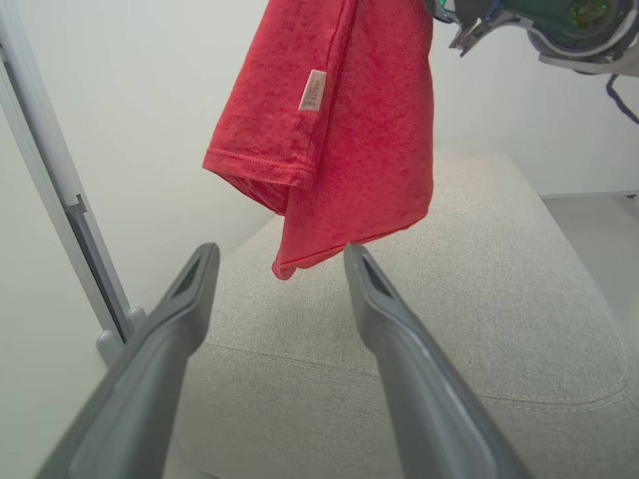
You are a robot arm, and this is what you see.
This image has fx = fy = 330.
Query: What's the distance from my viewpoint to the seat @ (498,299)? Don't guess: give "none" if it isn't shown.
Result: 14 in
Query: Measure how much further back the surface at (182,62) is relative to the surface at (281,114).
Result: 21 in
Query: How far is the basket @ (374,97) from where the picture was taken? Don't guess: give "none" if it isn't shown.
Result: none
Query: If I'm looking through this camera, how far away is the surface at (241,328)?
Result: 16 in
